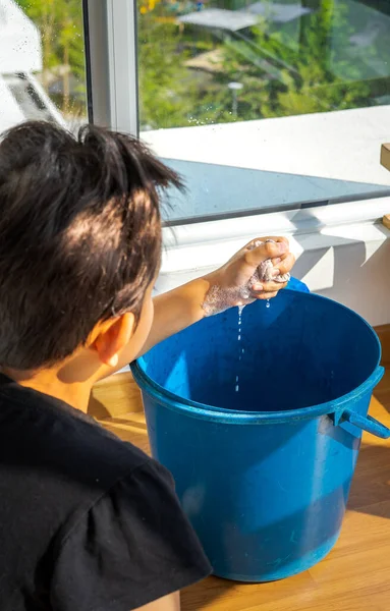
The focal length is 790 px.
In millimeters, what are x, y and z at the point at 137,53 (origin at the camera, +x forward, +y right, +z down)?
(1347, -97, -428)

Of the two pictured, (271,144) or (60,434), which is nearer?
(60,434)

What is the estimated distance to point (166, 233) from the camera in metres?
1.54

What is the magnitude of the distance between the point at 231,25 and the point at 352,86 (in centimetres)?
29

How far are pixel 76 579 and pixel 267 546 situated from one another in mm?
554

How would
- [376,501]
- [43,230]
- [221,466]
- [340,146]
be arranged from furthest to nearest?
[340,146] → [376,501] → [221,466] → [43,230]

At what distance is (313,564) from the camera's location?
1188mm

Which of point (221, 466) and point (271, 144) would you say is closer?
point (221, 466)

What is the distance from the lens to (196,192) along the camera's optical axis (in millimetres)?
1509

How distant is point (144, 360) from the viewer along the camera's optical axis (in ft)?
3.59

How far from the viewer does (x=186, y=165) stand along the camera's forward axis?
58.6 inches

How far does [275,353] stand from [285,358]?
0.02 meters

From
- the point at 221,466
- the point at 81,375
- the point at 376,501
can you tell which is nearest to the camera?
the point at 81,375

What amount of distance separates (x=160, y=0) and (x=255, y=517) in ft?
2.79

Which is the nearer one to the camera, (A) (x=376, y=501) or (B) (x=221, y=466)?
(B) (x=221, y=466)

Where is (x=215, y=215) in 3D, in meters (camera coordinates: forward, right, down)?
(1.51, 0.04, -0.17)

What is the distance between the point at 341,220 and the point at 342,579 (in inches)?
26.9

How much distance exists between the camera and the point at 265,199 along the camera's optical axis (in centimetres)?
155

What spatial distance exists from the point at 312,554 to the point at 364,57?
934mm

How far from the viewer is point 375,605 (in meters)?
1.14

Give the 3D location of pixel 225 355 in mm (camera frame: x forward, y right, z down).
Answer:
(1307, 50, 83)

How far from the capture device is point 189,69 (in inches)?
55.8

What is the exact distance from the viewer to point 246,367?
52.3 inches
